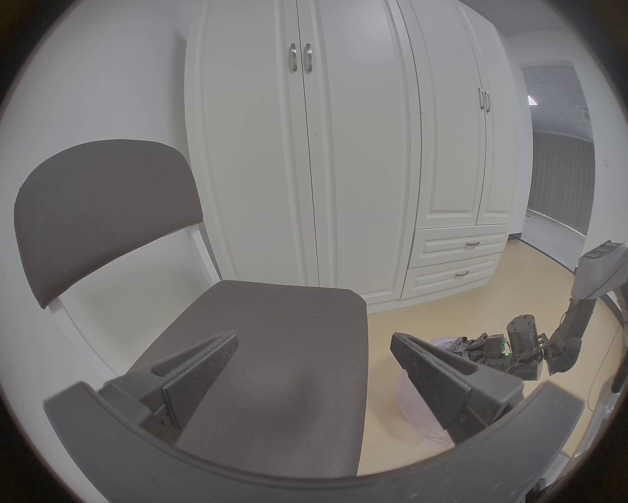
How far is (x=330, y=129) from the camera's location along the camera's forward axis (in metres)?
0.449

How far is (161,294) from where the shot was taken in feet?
1.685

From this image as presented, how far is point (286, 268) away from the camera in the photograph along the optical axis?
2.140ft

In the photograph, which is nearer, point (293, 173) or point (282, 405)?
point (282, 405)

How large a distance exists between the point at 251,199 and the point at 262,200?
0.037m

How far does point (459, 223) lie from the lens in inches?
24.32

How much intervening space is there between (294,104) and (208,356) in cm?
59.8

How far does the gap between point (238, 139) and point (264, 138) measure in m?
0.081

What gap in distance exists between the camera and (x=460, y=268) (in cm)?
73.3

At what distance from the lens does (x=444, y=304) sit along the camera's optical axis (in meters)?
0.795

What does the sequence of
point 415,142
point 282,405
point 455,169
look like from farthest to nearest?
point 455,169 > point 415,142 > point 282,405

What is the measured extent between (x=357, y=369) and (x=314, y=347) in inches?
2.69

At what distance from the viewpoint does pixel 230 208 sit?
0.530 m

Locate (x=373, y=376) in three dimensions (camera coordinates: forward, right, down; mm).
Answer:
(532, 228, 466)

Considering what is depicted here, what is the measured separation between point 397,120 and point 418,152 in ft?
0.439

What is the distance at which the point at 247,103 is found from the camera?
38.9 cm

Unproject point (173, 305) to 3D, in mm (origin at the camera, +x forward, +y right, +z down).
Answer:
(570, -590, 221)

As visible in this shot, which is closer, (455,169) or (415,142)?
(415,142)

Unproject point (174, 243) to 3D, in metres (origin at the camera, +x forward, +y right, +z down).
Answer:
(0.608, -0.603, -0.038)

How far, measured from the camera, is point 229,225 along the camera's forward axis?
0.556 metres

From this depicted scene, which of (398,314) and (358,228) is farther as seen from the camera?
(398,314)

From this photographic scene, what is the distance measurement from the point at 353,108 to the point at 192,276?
950 mm

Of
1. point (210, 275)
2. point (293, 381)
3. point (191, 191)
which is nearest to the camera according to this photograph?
point (293, 381)
